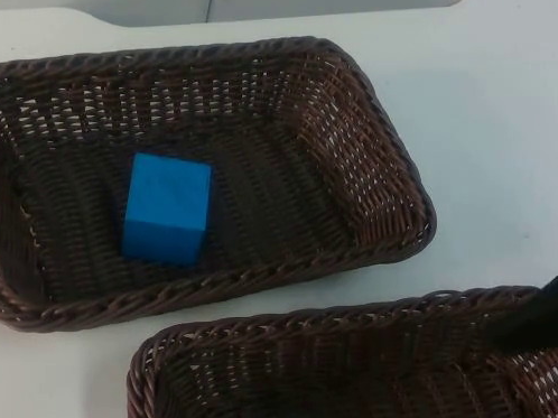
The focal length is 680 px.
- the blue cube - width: 0.048 m
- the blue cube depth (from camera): 0.419 m
